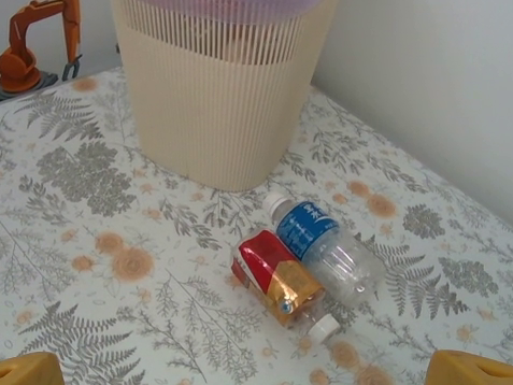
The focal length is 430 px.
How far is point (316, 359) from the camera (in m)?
0.44
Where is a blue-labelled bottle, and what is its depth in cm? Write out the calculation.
Position in the image: (344, 267)
Endpoints: (270, 192), (371, 293)
Size in pixels = √((371 - 270)² + (293 - 192)²) = 143 px
Actual size ≈ 16.9 cm
Distance from the camera = focal length · actual size / size in pixels = 430 · 16.9 / 143 = 50.8 cm
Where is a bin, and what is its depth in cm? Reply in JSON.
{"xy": [221, 39], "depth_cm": 39.9}
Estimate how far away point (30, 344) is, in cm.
41.7
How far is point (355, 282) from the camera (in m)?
0.46
